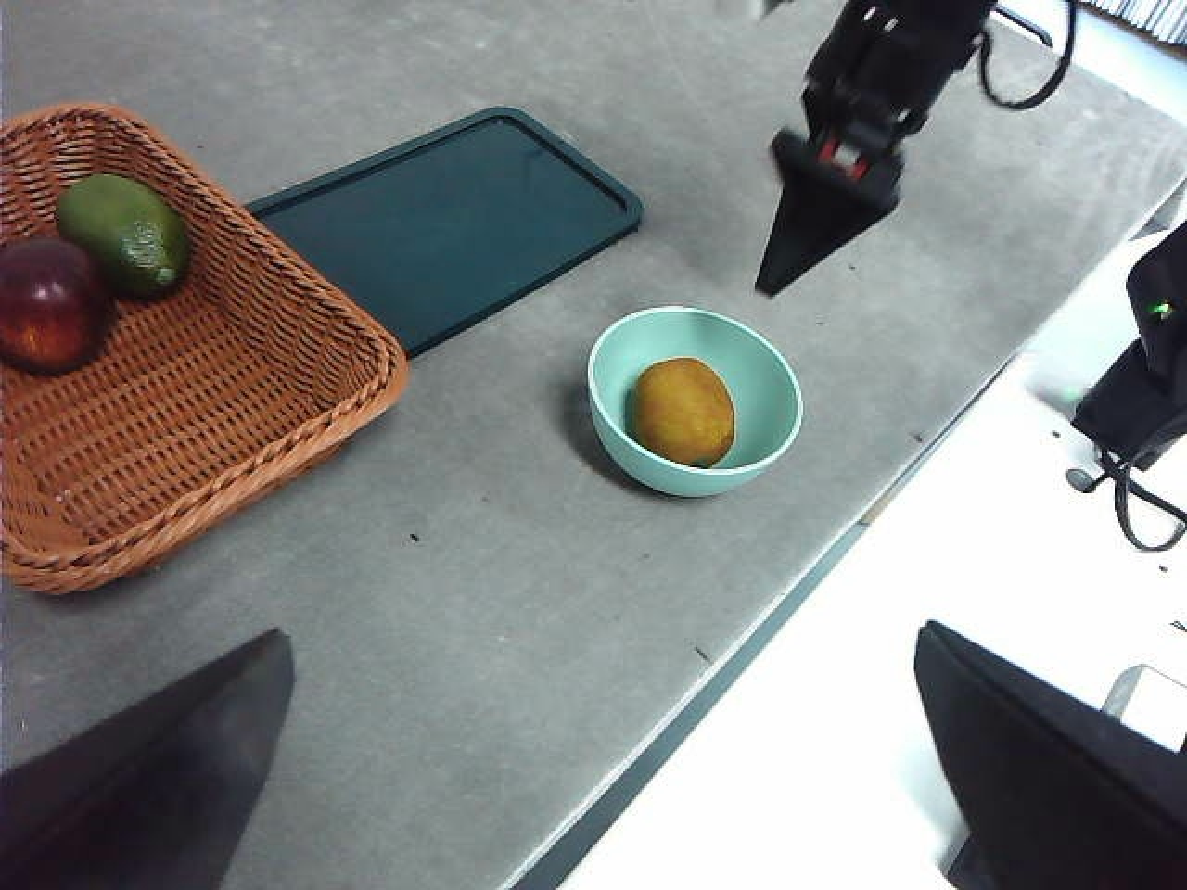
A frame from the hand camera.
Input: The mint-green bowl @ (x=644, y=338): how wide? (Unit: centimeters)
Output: ~11.9 cm
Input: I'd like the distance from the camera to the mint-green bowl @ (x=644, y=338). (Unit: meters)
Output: ~0.497 m
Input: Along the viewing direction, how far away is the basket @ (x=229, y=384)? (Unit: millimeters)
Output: ~460 mm
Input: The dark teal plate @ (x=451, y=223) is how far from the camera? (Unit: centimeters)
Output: ~58.1 cm
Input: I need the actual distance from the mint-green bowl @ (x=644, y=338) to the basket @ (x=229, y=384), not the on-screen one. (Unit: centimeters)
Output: ~23.3 cm
